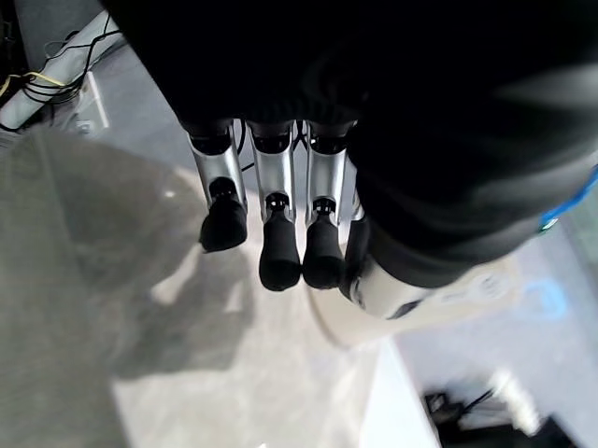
(1) Is the camera more than 19 centimetres away from point (94, 265)? True or false?
Solution: False.
(2) Which is closer to the camera if you compare point (239, 417) and point (69, 393)? Answer in a sentence.
Solution: Pretty sure it's point (69, 393).
(3) Estimate the camera's range to point (143, 405). No need to be exact. Tell me briefly.
Solution: Looks like 14 centimetres.
(4) Estimate the distance that separates point (69, 393) and point (239, 417). No need to be exact. Tell me briefly.
Solution: Around 8 centimetres, point to point.
(5) What's the camera's distance to point (163, 333)? No need to be exact. Tell me briefly.
Solution: 16 centimetres, roughly.
(6) What is the depth value of point (100, 374)? No need to be exact. Tell me briefly.
Solution: Estimated at 13 centimetres.
